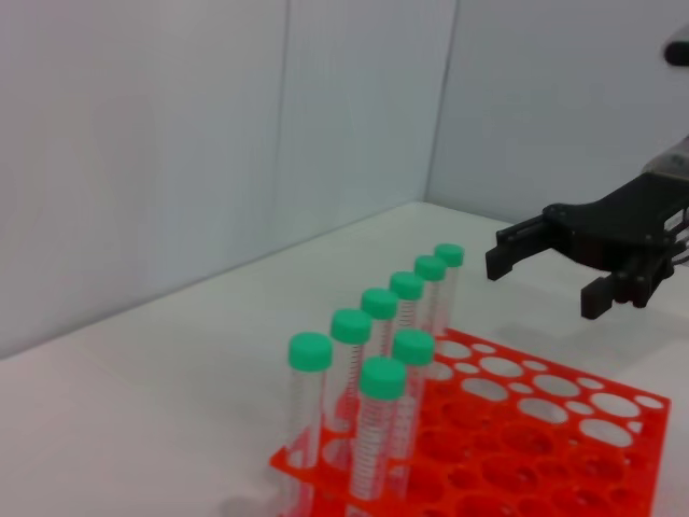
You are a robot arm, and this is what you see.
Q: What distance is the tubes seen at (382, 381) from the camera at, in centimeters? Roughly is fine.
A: The camera is 28 centimeters from the tubes seen at (382, 381).
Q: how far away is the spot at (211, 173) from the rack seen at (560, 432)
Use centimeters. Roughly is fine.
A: Straight line: 38 centimeters.
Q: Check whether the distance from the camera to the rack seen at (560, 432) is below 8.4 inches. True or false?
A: False.
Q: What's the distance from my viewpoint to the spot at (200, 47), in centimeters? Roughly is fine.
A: Maybe 55 centimeters.
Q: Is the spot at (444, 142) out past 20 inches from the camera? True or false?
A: True.
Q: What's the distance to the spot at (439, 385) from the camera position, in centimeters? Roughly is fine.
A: That's 40 centimeters.
